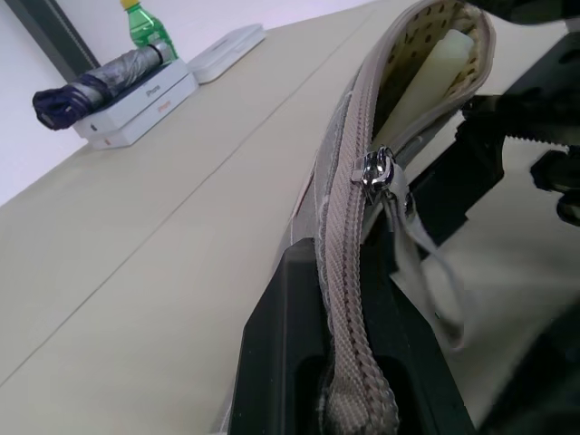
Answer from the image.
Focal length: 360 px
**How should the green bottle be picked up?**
Grip it around its body, keeping it upright.

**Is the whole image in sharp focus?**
No, the zipper is fairly clear, but parts on the right side are blurry.

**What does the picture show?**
A black gripper holds an open zippered fabric pouch above a pale tabletop, with white boxes, a folded umbrella and a green bottle in the background.

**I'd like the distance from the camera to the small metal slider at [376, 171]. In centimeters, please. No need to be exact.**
7 centimeters.

